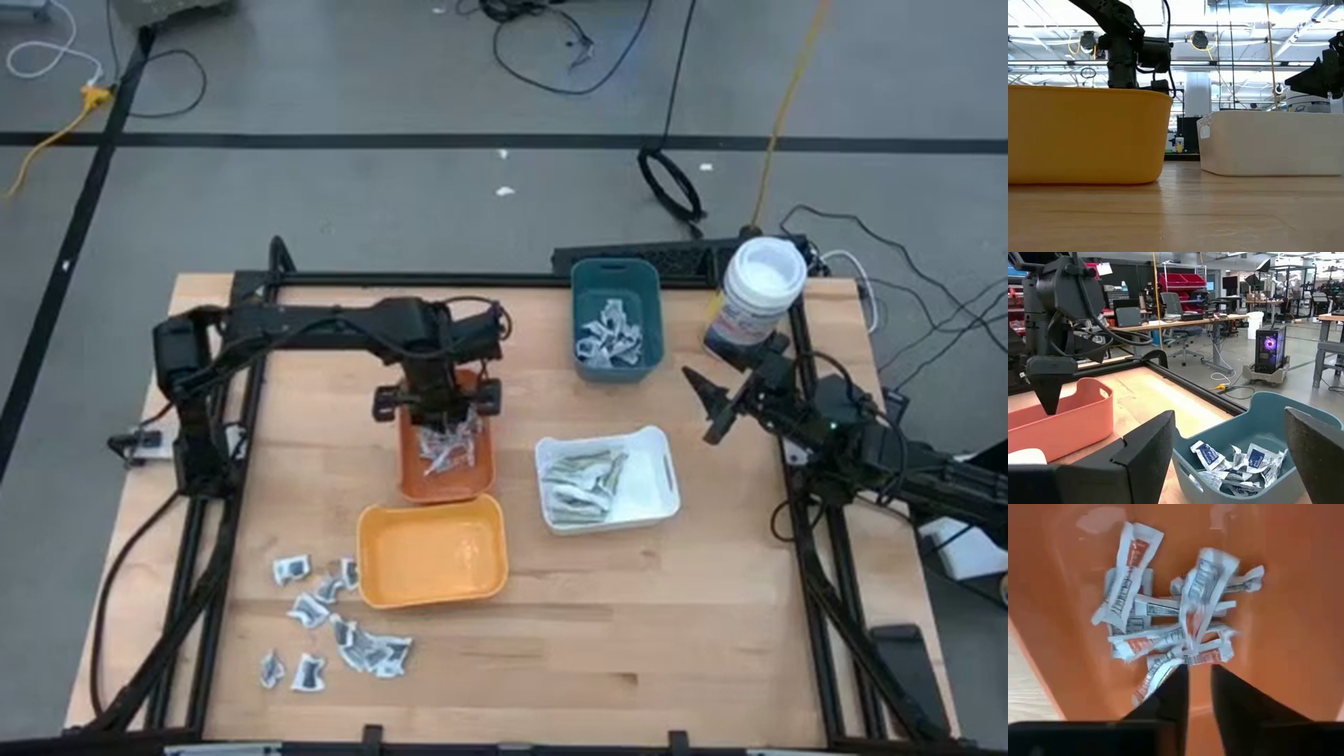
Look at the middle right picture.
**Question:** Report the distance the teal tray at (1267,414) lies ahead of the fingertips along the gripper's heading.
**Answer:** Around 23.7 cm forward.

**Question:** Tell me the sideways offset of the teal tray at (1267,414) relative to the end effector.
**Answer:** Best guess: 9.2 cm right.

